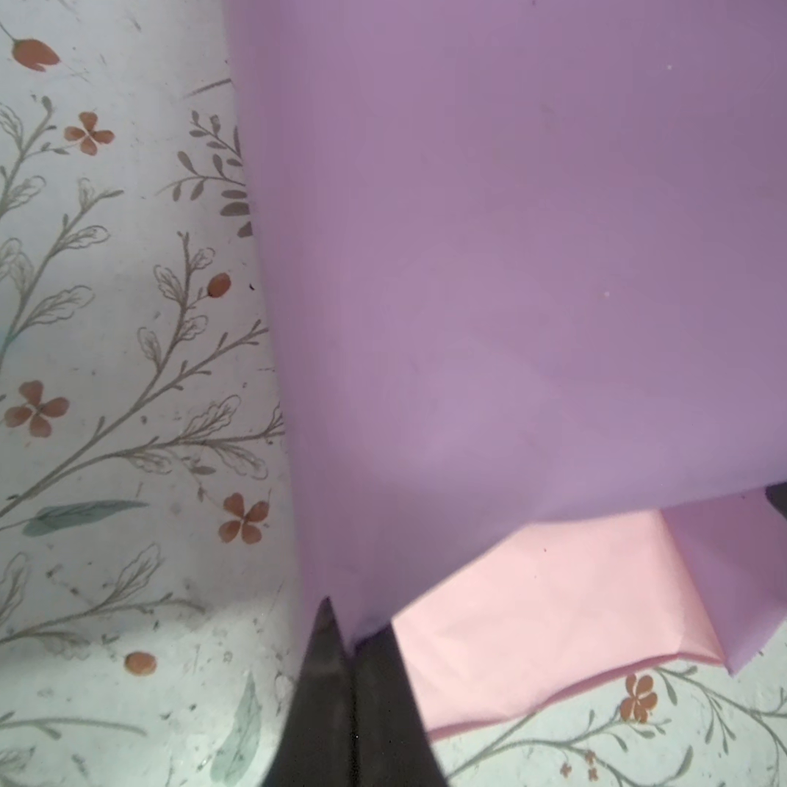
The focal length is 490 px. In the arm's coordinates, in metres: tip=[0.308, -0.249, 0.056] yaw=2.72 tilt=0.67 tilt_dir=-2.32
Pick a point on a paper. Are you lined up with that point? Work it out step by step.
Paper: pixel (571, 211)
Going straight down, the gripper lands at: (306, 557)
Offset right in the image ~ 0.037 m
Offset up in the image ~ 0.072 m
Image right, in the arm's axes = (cos(yaw), sin(yaw)) = (cos(2.72), sin(2.72)) = (-0.912, 0.409)
Image up, in the arm's axes = (-sin(yaw), cos(yaw)) = (-0.409, -0.912)
Move = offset right * image right + offset up * image up = 0.037 * (-0.912, 0.409) + 0.072 * (-0.409, -0.912) = (-0.063, -0.051) m
New position = tip + move = (0.308, -0.249) + (-0.063, -0.051) = (0.245, -0.300) m
Length of the move = sqrt((-0.063)**2 + (-0.051)**2) = 0.081 m
Lined up (within 0.02 m)? 0.081 >= 0.02, so no
